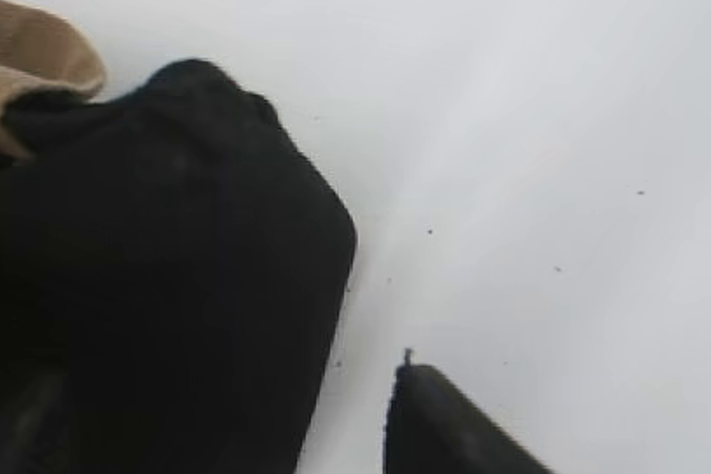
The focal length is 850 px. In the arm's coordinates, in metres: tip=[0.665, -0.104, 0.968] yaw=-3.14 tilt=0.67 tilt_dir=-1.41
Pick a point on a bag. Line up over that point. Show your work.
Bag: pixel (13, 445)
Going straight down, the gripper lands at: (283, 452)
Error right in the picture ≈ -0.021 m
Error up in the picture ≈ -0.001 m
Picture right, in the arm's axes = (cos(yaw), sin(yaw)) = (cos(-3.14), sin(-3.14)) = (-1.000, -0.002)
Picture up, in the arm's axes = (-sin(yaw), cos(yaw)) = (0.002, -1.000)
Move = error right · picture right + error up · picture up = -0.021 · (-1.000, -0.002) + (-0.001) · (0.002, -1.000) = (0.021, 0.001) m
New position = tip + move = (0.665, -0.104) + (0.021, 0.001) = (0.686, -0.103) m
Distance to move = √(0.021² + 0.001²) = 0.021 m
Already lined up (within 0.02 m)? 0.021 ≥ 0.02, so no
